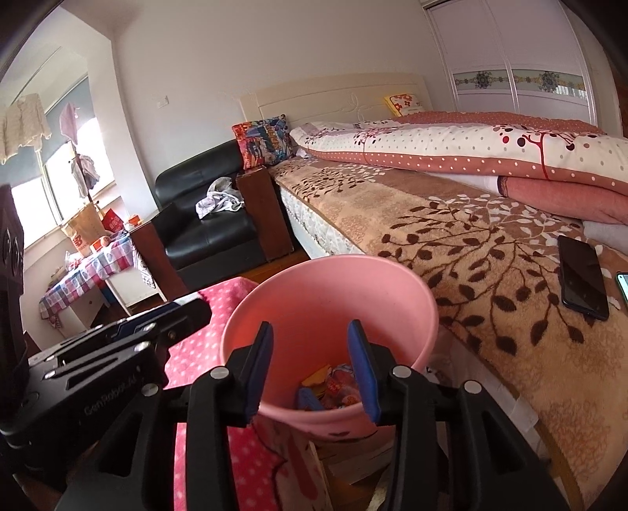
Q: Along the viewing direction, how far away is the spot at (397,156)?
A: About 60.1 cm
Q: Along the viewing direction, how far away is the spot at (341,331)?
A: About 36.9 cm
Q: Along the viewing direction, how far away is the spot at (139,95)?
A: About 123.7 cm
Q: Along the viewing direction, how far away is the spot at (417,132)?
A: About 51.5 cm
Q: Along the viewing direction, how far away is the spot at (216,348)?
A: About 27.3 cm
